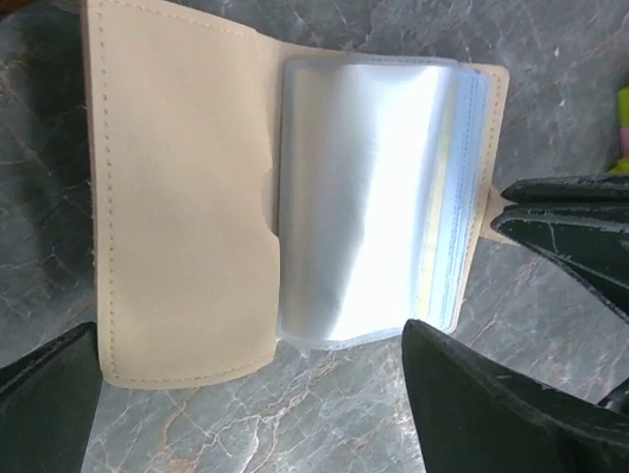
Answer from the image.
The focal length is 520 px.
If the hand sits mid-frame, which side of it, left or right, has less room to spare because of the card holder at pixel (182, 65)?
Left.

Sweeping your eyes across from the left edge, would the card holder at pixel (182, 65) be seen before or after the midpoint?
Before.

